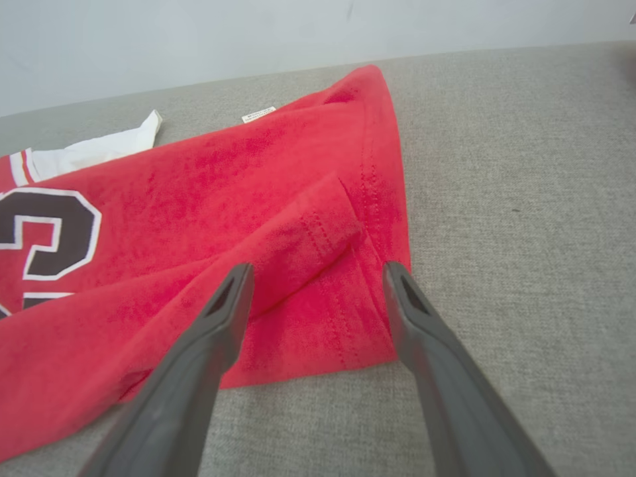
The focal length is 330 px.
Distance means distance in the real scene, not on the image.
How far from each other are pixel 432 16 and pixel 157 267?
1.312 feet

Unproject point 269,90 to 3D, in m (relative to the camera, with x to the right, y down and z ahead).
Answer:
(-0.035, -0.111, 0.243)

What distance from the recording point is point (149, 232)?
5.79 inches

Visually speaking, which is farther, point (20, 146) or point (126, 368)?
point (20, 146)

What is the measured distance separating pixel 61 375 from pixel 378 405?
0.11 metres

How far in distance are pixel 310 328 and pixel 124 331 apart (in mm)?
70

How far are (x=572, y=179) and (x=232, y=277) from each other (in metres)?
0.15

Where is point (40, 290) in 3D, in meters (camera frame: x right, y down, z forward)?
(-0.118, 0.022, 0.139)

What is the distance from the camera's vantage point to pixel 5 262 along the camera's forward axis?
0.452ft

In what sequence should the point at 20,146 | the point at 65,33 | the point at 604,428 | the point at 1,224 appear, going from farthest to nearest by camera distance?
the point at 65,33
the point at 20,146
the point at 1,224
the point at 604,428

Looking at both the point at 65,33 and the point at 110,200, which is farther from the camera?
the point at 65,33

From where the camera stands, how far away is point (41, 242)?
0.14 m

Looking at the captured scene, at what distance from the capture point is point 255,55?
435 millimetres

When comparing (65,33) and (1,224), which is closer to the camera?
(1,224)

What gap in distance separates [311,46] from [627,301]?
423 mm

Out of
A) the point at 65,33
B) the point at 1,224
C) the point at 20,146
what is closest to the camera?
the point at 1,224

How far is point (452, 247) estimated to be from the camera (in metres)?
0.13

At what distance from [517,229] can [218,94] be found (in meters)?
0.23

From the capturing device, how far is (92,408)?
4.37 inches

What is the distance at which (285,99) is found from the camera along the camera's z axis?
0.23 metres

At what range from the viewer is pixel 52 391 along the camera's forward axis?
11.6 cm

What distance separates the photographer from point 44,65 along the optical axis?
19.73 inches

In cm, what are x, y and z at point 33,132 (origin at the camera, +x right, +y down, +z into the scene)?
(-23.5, -8.8, 26.8)
